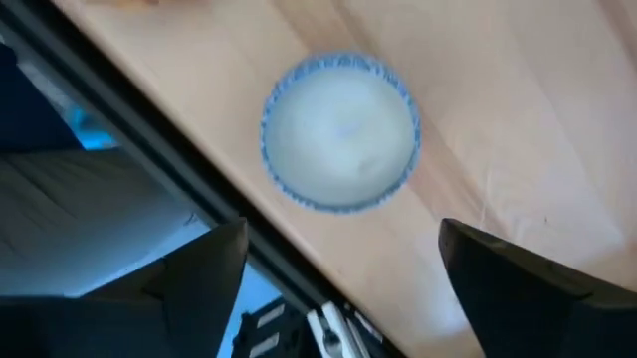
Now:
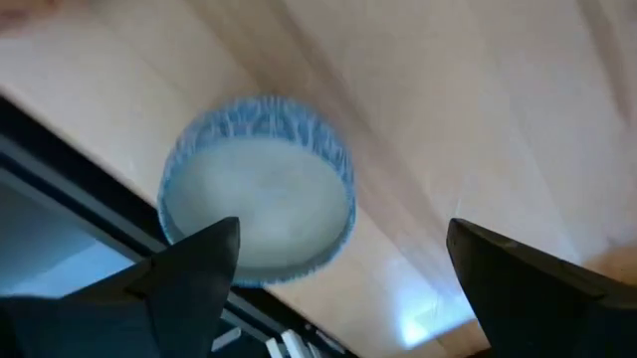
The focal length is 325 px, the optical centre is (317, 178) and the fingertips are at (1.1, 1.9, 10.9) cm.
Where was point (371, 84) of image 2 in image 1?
[406, 50]
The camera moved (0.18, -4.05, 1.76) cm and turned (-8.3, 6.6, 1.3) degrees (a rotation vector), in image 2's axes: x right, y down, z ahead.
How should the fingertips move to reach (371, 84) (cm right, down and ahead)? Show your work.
In image 1: (406, 50)
Lens distortion: small
With the camera's turn undone = (406, 50) rotated by (8.3, -6.6, -1.3) degrees = (368, -6)
Shift in y = -6 - 84 = -90 px
Pixels from centre = -6 - 178 = -184 px
Depth = (focal length × move down - pixels from centre × move ahead) / shift = (325 × (-4.05) - (-184) × 1.76) / (-90) = (-1316.25 - (-323.84)) / (-90) = -992.41 / (-90) = 11.0 cm
Right of the camera = (x - centre x) × depth / focal length = (371 - 317) × 11.0 / 325 = 1.8 cm
Down from the camera = (y - centre y) × depth / focal length = (84 - 178) × 11.0 / 325 = -3.2 cm
Offset = (right, down, depth) - fingertips = (1.8, -3.2, 11.0) - (1.1, 1.9, 10.9) = (0.7, -5.1, 0.1) cm
Between the fingers? no
